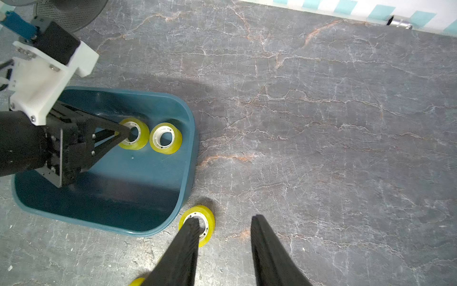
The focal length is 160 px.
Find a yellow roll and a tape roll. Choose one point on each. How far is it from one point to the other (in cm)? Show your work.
Yellow roll: at (197, 211), depth ≈ 22.4 cm
Tape roll: at (165, 127), depth ≈ 25.8 cm
Gap in the image plane ≈ 12.6 cm
Depth gap = 25.8 - 22.4 = 3.4 cm
Distance = √(gap in the image plane² + depth gap²) = √(12.6² + 3.4²) = 13.1 cm
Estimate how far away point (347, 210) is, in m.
0.22
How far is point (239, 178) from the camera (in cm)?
24.5
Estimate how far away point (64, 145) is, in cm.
15.7
